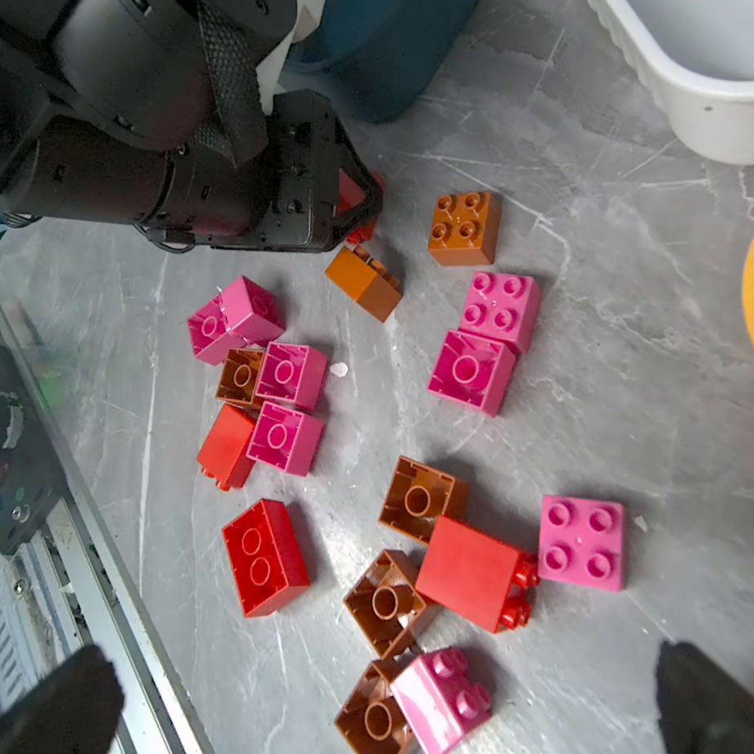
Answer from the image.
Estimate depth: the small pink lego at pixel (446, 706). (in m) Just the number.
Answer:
0.217
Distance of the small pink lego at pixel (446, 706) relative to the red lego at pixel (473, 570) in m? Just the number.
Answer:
0.050
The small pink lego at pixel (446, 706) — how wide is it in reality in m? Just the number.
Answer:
0.032
